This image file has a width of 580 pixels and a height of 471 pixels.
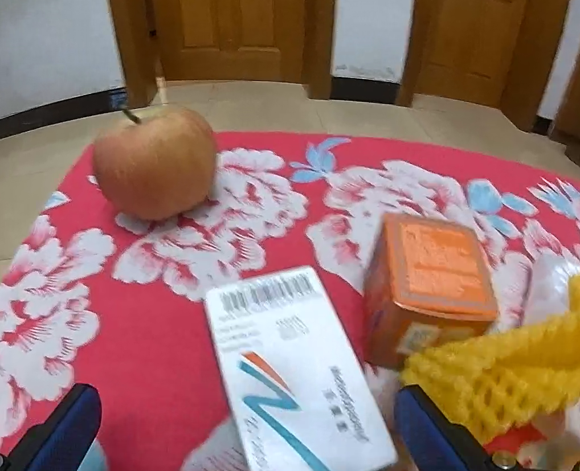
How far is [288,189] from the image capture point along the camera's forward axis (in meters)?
0.222

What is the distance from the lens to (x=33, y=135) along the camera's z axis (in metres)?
1.456

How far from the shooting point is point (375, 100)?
1.671m

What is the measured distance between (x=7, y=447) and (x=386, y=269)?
17.8cm

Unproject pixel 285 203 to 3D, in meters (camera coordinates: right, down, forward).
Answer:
(-0.003, -0.019, 0.211)

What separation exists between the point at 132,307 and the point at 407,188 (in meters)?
0.188

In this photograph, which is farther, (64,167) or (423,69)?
(423,69)

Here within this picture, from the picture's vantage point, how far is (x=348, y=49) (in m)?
1.479

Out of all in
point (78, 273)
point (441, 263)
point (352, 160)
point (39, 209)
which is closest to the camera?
point (441, 263)

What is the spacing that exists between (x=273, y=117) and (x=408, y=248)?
145.6cm

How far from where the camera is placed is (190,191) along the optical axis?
18.0 cm

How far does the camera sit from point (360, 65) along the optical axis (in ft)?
5.063

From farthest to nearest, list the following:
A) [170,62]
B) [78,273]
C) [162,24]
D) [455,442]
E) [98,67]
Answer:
1. [170,62]
2. [162,24]
3. [98,67]
4. [78,273]
5. [455,442]

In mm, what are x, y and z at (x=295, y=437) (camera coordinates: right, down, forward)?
(3, 64, 100)

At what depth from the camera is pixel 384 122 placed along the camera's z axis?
153.2 cm

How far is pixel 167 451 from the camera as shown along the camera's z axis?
0.107 metres

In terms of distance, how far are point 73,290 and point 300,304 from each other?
12.0 cm

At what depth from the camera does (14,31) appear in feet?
3.580

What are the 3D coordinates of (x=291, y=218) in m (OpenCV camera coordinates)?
(0.001, -0.010, 0.202)

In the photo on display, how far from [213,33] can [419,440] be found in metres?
1.947

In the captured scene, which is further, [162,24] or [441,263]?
[162,24]

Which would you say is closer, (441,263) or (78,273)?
(441,263)

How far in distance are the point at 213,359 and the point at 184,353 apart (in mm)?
13
